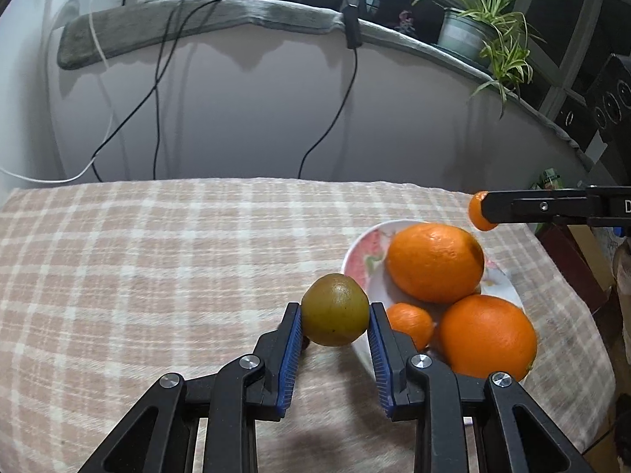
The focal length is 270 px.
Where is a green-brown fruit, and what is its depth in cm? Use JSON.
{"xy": [335, 311], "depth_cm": 10.7}
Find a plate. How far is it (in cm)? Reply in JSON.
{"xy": [363, 253], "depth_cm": 20.2}
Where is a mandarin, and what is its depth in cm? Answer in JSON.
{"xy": [477, 212], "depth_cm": 14.6}
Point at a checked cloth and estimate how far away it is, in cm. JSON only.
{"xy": [144, 279], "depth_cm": 16.2}
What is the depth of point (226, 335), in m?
0.158
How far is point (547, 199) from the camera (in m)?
0.108
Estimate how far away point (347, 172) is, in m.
0.498
